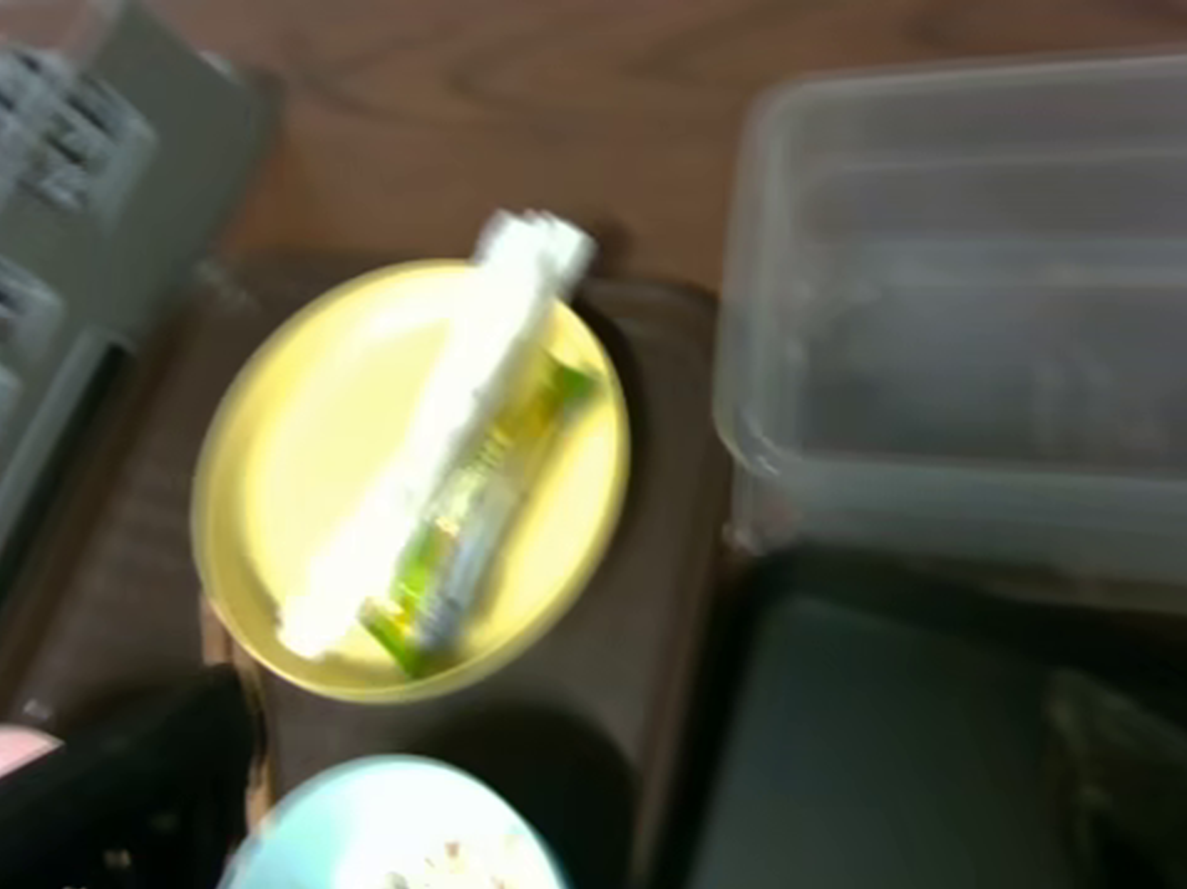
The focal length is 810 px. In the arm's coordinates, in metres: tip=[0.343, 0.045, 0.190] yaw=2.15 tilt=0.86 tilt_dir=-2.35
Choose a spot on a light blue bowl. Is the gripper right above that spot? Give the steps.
Light blue bowl: at (391, 805)
Going straight down, the gripper lands at: (772, 772)
Offset right in the picture ≈ -0.126 m
Offset up in the picture ≈ -0.012 m
Picture right, in the arm's axes = (cos(yaw), sin(yaw)) = (cos(2.15), sin(2.15)) = (-0.547, 0.837)
Picture up, in the arm's axes = (-sin(yaw), cos(yaw)) = (-0.837, -0.547)
Move = offset right × picture right + offset up × picture up = -0.126 × (-0.547, 0.837) + (-0.012) × (-0.837, -0.547) = (0.079, -0.099) m
Target = tip + move = (0.343, 0.045) + (0.079, -0.099) = (0.422, -0.054) m
Distance to move = √(0.079² + (-0.099)²) = 0.127 m
Lined up (within 0.02 m)? 0.127 ≥ 0.02, so no
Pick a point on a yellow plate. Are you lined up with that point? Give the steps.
Yellow plate: at (309, 423)
Going straight down, the gripper lands at: (772, 772)
Offset right in the picture ≈ -0.199 m
Offset up in the picture ≈ 0.146 m
Picture right, in the arm's axes = (cos(yaw), sin(yaw)) = (cos(2.15), sin(2.15)) = (-0.547, 0.837)
Picture up, in the arm's axes = (-sin(yaw), cos(yaw)) = (-0.837, -0.547)
Move = offset right × picture right + offset up × picture up = -0.199 × (-0.547, 0.837) + 0.146 × (-0.837, -0.547) = (-0.013, -0.246) m
Target = tip + move = (0.343, 0.045) + (-0.013, -0.246) = (0.330, -0.201) m
Distance to move = √((-0.013)² + (-0.246)²) = 0.246 m
Lined up (within 0.02 m)? 0.246 ≥ 0.02, so no
